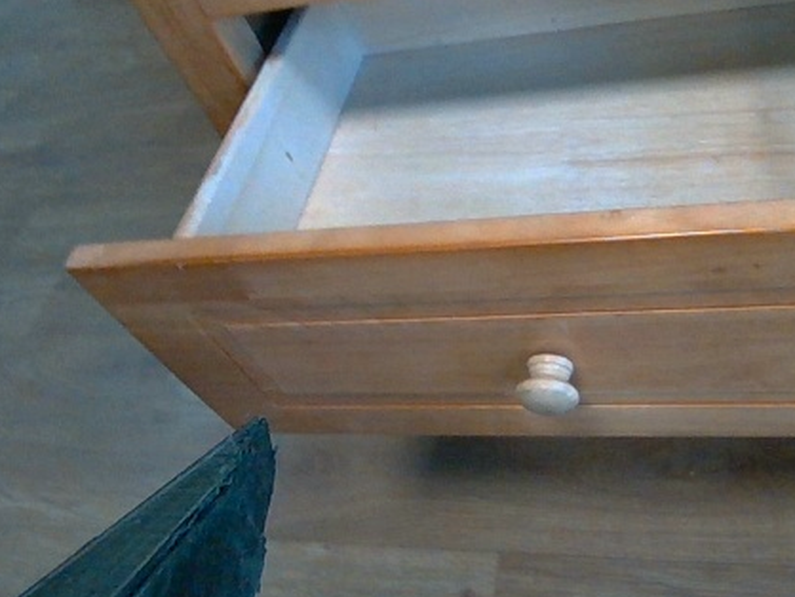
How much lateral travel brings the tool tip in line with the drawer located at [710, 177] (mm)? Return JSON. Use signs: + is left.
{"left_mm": -98}
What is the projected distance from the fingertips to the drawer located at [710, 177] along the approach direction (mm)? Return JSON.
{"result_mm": 293}
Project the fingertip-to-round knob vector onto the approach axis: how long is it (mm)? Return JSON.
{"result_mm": 149}
